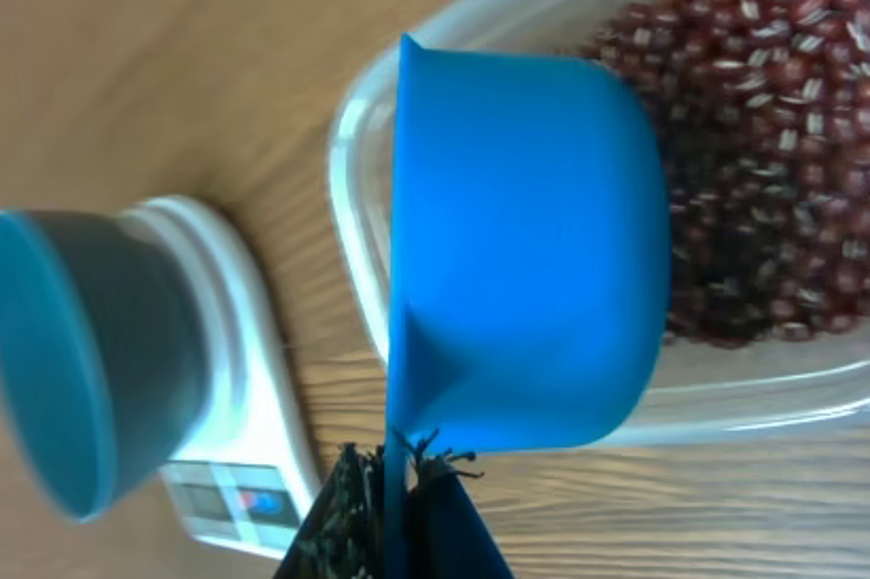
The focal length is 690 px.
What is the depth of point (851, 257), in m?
0.15
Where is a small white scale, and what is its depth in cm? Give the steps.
Location: (240, 476)
Opposite edges: (166, 197), (261, 554)
Apparent size = √((261 - 166)² + (554 - 197)²) = 369 px
Physical size ≈ 21.8 cm
Distance = focal length · physical size / apparent size = 690 · 21.8 / 369 = 40.8 cm
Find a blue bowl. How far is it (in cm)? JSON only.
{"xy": [94, 346], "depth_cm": 30.0}
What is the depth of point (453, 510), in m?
0.07
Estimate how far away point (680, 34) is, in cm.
16.8
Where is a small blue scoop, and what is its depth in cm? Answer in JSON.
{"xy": [491, 319], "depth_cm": 10.8}
